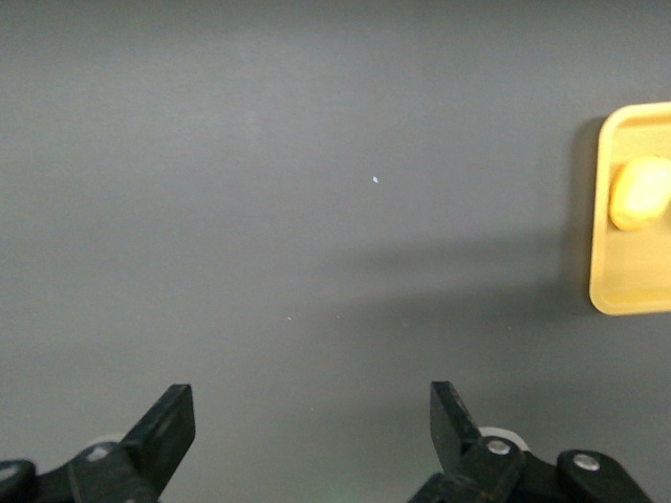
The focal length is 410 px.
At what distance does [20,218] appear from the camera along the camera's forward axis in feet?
1.737

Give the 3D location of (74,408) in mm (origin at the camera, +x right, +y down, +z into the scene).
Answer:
(-389, 225, 594)

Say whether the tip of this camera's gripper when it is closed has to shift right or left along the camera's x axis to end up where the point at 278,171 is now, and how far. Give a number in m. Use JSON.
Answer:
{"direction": "left", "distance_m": 0.067}

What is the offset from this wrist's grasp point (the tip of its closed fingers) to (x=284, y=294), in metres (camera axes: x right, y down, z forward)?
(-0.064, -0.009, 0.391)

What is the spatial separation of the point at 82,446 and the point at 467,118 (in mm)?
723

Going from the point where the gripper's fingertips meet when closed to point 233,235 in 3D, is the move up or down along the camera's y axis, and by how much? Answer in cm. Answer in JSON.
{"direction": "up", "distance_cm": 9.0}

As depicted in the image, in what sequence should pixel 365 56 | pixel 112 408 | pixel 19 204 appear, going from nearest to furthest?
pixel 365 56 → pixel 19 204 → pixel 112 408

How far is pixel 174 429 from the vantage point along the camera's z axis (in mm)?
134

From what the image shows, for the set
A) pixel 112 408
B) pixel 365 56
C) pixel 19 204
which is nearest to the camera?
pixel 365 56

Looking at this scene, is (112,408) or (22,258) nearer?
(22,258)

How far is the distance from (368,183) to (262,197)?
13.8 centimetres

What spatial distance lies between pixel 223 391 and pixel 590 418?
21.50 inches

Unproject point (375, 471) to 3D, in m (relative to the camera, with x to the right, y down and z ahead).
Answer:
(0.057, 0.331, 0.621)

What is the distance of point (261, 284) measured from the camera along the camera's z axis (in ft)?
1.812

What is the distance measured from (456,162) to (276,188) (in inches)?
9.16

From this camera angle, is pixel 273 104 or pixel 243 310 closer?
pixel 273 104

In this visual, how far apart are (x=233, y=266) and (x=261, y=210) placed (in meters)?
0.087

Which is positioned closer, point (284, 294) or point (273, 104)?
point (273, 104)

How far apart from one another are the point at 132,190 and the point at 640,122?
639 millimetres

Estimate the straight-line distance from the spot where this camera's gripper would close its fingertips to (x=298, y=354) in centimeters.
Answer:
42.2

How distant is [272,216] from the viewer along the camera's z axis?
531 mm

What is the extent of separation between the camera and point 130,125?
504 millimetres

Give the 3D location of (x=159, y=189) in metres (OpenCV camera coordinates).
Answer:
(-0.231, -0.086, 0.522)

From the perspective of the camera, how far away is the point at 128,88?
494mm

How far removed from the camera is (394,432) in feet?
1.987

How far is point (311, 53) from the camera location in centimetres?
48.7

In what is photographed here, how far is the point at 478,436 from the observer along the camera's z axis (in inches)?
4.53
